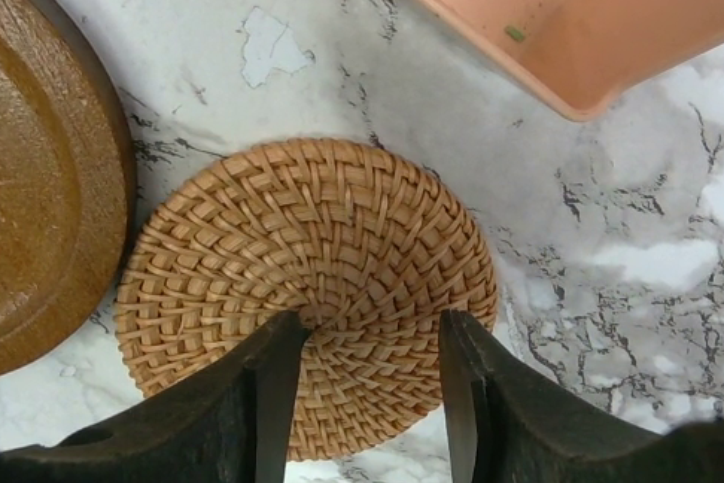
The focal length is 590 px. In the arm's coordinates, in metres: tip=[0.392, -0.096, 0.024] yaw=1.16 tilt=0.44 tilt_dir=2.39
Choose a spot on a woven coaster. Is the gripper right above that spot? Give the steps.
Woven coaster: pixel (334, 230)
Going straight down, the gripper lands at: (365, 309)
Gap right in the picture ≈ -0.007 m
Gap up in the picture ≈ 0.022 m
Picture right, in the arm's axes = (cos(yaw), sin(yaw)) = (cos(1.16), sin(1.16)) = (0.399, 0.917)
Picture up, in the arm's axes = (-sin(yaw), cos(yaw)) = (-0.917, 0.399)
Move = gap right × picture right + gap up × picture up = -0.007 × (0.399, 0.917) + 0.022 × (-0.917, 0.399) = (-0.023, 0.002) m
Goal = tip + move = (0.392, -0.096) + (-0.023, 0.002) = (0.369, -0.094) m
Distance to move = √((-0.023)² + 0.002²) = 0.023 m
Lined up (within 0.02 m)? 0.023 ≥ 0.02, so no
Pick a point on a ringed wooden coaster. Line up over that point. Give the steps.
Ringed wooden coaster: pixel (23, 136)
Going straight down, the gripper lands at: (365, 309)
Gap right in the picture ≈ -0.069 m
Gap up in the picture ≈ 0.049 m
Picture right, in the arm's axes = (cos(yaw), sin(yaw)) = (cos(1.16), sin(1.16)) = (0.399, 0.917)
Picture up, in the arm's axes = (-sin(yaw), cos(yaw)) = (-0.917, 0.399)
Move = gap right × picture right + gap up × picture up = -0.069 × (0.399, 0.917) + 0.049 × (-0.917, 0.399) = (-0.072, -0.044) m
Goal = tip + move = (0.392, -0.096) + (-0.072, -0.044) = (0.320, -0.140) m
Distance to move = √((-0.072)² + (-0.044)²) = 0.084 m
Lined up before moving (within 0.02 m)? 0.084 ≥ 0.02, so no
